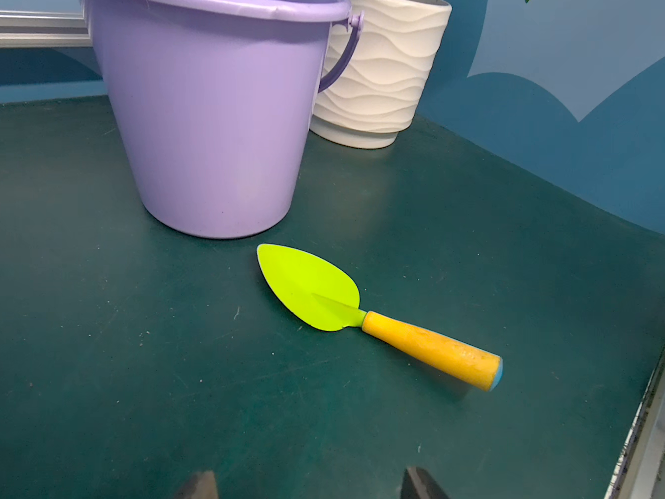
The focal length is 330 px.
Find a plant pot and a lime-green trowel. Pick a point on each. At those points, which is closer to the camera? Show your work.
Plant pot: pixel (364, 109), depth ≈ 46.2 cm
Lime-green trowel: pixel (311, 286), depth ≈ 27.6 cm
Depths: 27.6 < 46.2
Closer: lime-green trowel
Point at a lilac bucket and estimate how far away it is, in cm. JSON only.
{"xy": [212, 35], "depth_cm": 19.5}
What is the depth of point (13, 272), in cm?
24.6
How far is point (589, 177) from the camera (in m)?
0.52
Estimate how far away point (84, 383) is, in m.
0.20
